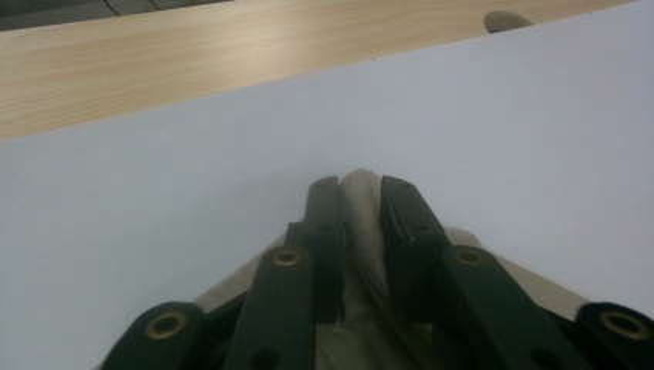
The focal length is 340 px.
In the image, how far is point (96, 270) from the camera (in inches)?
4.59

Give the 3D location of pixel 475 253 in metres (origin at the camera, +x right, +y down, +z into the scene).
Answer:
(0.032, 0.015, 0.073)

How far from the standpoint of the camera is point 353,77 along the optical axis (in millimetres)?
181

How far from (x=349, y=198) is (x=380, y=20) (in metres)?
0.186

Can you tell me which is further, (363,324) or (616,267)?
(616,267)

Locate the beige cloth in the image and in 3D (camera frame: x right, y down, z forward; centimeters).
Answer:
(363, 224), at (1.1, 1.2, 10.4)

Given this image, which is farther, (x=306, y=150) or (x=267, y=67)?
(x=267, y=67)

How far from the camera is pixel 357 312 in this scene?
0.095 meters

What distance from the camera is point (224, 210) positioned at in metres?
0.134

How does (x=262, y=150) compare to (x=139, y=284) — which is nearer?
(x=139, y=284)

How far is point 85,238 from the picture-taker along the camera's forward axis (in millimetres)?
121

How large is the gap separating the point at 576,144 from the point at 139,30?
0.266m

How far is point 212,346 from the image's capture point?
6.4 centimetres

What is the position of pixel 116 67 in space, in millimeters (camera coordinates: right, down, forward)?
(-121, -68, 191)

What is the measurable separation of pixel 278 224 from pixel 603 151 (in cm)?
18.1

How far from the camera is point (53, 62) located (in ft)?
0.610

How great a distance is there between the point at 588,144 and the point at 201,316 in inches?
8.35

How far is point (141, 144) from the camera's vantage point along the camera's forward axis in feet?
0.469
